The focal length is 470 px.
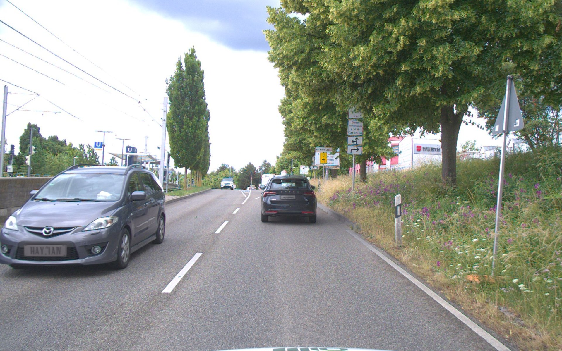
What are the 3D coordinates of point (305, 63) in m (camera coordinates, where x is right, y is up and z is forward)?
(0.61, 3.22, 14.66)

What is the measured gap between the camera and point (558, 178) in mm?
10074

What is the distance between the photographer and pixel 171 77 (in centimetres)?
4304

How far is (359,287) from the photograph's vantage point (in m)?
6.48

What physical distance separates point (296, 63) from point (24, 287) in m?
9.82

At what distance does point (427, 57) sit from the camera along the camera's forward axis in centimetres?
1054

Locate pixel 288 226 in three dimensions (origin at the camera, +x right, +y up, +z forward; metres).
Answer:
(0.09, -1.51, 13.79)

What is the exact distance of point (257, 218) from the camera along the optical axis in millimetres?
16322

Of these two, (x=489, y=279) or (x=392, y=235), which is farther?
(x=392, y=235)

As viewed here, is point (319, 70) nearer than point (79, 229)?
No

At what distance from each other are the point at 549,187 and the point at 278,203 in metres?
7.02

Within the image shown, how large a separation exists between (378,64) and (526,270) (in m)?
6.30

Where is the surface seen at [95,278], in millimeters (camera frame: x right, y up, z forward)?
(-2768, -1465, 6894)

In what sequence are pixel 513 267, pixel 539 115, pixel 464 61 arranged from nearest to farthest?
pixel 513 267
pixel 464 61
pixel 539 115

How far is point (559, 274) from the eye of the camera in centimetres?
542

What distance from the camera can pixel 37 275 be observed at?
23.4 ft

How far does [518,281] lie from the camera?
19.5ft

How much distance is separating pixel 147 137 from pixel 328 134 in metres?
48.0

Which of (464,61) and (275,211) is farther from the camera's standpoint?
(275,211)

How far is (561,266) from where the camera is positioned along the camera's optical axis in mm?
5288

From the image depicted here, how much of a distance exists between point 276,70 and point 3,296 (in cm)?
1016

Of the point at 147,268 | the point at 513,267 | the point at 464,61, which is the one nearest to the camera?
the point at 513,267

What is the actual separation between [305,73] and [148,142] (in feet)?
194
